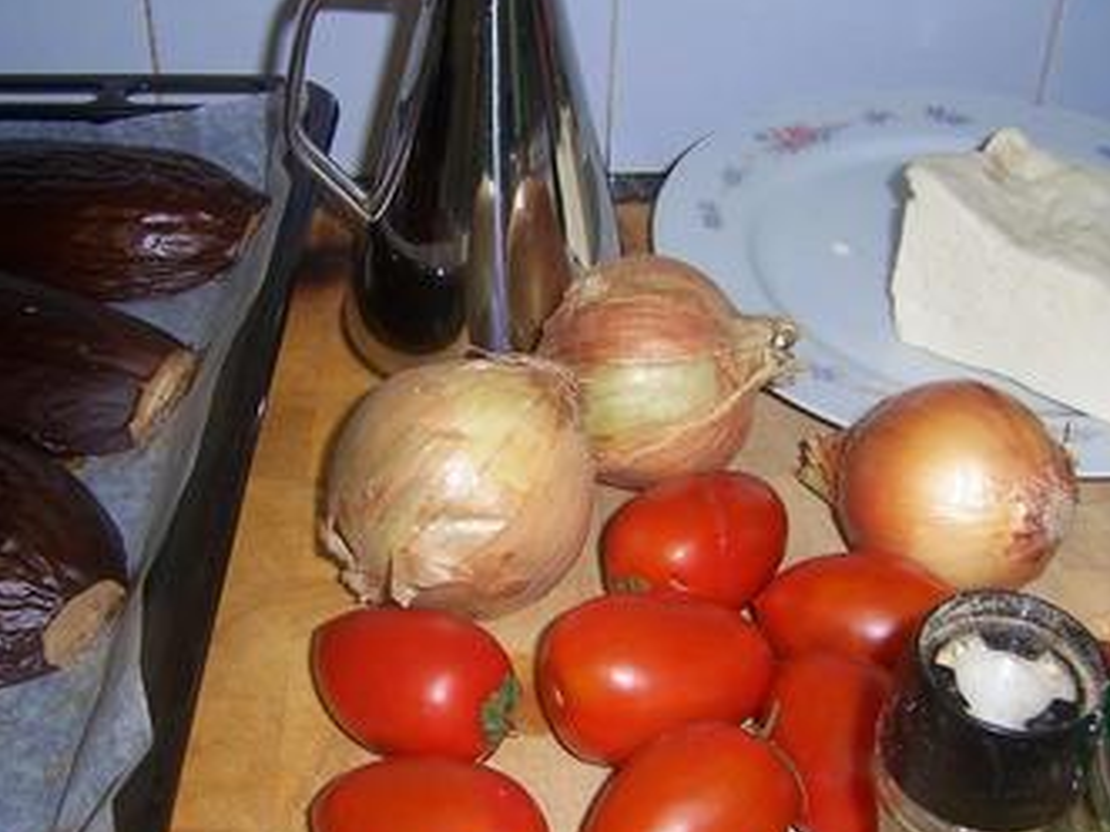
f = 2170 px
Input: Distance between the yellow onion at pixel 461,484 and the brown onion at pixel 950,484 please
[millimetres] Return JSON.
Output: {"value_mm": 154}
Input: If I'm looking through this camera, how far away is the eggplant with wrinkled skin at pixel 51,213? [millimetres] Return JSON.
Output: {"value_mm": 766}
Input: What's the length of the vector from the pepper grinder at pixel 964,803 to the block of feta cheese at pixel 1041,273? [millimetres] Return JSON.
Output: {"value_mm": 263}
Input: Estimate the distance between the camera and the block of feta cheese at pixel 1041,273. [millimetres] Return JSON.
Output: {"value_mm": 754}
